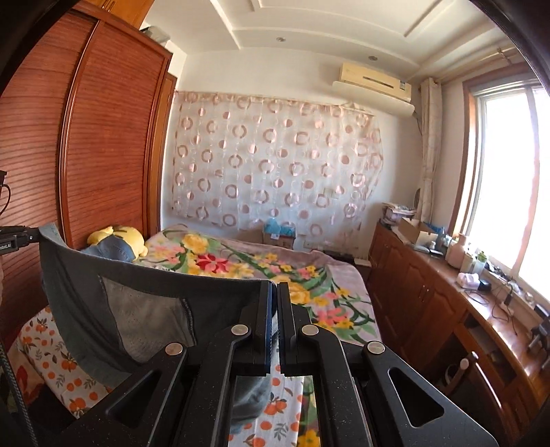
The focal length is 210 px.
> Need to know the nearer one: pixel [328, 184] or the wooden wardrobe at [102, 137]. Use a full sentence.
Between pixel [328, 184] and the wooden wardrobe at [102, 137], the one that comes first in depth is the wooden wardrobe at [102, 137].
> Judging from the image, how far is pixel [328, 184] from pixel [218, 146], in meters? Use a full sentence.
Pixel [218, 146] lies at a distance from pixel [328, 184] of about 1.07 meters.
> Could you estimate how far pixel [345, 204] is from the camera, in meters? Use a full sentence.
From the look of it, pixel [345, 204] is 1.84 meters from the camera.
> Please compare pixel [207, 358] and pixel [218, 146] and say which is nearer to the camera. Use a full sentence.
Comparing pixel [207, 358] and pixel [218, 146], the smaller distance from the camera belongs to pixel [207, 358].
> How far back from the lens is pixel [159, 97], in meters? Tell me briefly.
The camera is separated from pixel [159, 97] by 1.03 meters.
